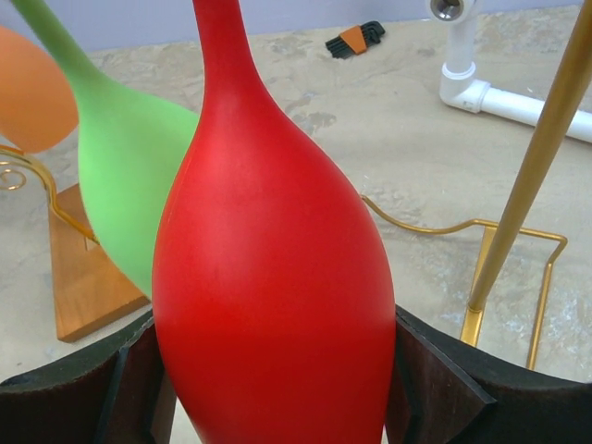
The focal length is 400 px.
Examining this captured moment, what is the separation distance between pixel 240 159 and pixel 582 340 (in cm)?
34.9

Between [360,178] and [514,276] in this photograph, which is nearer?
[514,276]

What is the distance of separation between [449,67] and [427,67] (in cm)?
9.0

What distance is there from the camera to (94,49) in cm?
74.0

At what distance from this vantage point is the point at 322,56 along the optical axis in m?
0.568

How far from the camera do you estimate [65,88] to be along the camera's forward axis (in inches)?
13.28

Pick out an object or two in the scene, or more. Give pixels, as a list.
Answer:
- inverted red glass [274,306]

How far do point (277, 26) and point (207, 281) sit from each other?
62.0 cm

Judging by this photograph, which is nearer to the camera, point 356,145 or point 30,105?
point 30,105

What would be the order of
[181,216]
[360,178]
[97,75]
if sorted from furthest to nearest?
[360,178]
[97,75]
[181,216]

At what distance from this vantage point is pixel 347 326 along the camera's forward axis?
9.1cm

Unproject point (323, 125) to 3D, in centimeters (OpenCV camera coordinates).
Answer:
(3.3, -12.0, 50.2)

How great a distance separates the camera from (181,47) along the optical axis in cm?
67.0

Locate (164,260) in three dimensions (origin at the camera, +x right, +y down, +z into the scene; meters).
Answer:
(-0.031, 0.009, 0.094)

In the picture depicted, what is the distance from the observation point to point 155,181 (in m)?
0.147

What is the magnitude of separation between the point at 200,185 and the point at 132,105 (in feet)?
0.250

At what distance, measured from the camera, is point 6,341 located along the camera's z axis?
0.451 meters

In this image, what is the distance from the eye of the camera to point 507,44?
49.5cm
